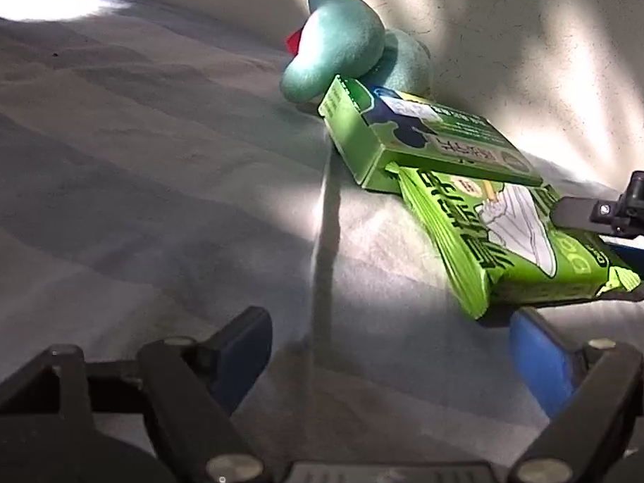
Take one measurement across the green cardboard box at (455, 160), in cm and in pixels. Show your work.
True size ≈ 13.5 cm
Opposite edges: (326, 125), (541, 183)
Size in pixels = √((541 - 326)² + (183 - 125)²) = 223 px
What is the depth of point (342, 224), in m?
0.24
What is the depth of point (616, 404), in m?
0.07
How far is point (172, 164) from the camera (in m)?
0.23
